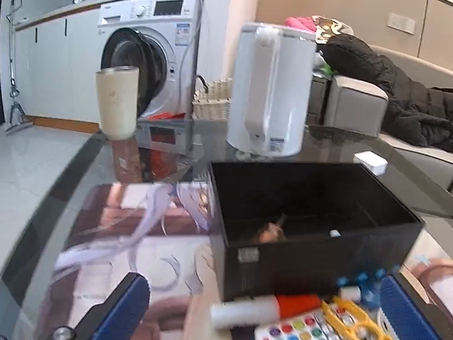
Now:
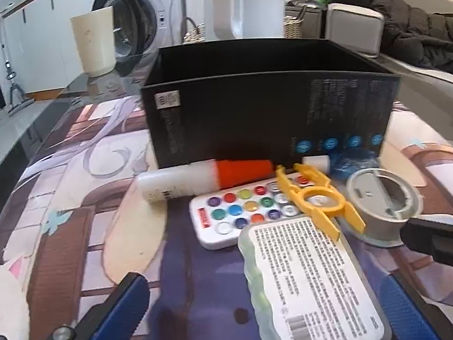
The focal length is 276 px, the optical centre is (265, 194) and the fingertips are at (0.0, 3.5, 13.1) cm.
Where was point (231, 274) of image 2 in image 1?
out of view
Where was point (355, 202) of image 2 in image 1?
[388, 333]
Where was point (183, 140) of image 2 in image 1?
[253, 283]
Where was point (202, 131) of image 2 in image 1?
[266, 274]
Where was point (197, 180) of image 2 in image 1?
[264, 316]
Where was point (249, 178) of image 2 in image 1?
[299, 310]
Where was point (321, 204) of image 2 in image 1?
[365, 337]
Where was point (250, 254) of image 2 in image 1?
out of view
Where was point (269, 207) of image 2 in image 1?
[319, 337]
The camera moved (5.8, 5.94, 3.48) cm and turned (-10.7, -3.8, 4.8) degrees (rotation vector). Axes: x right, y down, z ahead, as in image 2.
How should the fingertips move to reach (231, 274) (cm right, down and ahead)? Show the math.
In image 1: out of view, so can't triangulate
Estimated depth ≈ 13.5 cm
Right of the camera = (x − centre x) × depth / focal length = (231 − 265) × 13.5 / 276 = -1.7 cm
Down from the camera = (y − centre y) × depth / focal length = (274 − 194) × 13.5 / 276 = 3.9 cm
From the fingertips = (right, down, depth) − fingertips = (-1.7, 3.9, 13.5) − (0.0, 3.5, 13.1) = (-1.7, 0.4, 0.4) cm
Between the fingers? yes
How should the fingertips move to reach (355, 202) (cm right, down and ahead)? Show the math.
In image 1: (388, 333)
Lens distortion: too large to triangulate
Estimated depth ≈ 15.1 cm
Right of the camera ≈ 5.1 cm
Down from the camera ≈ 0.4 cm
From the fingertips = (right, down, depth) − fingertips = (5.1, 0.4, 15.1) − (0.0, 3.5, 13.1) = (5.1, -3.1, 2.0) cm
Between the fingers? no
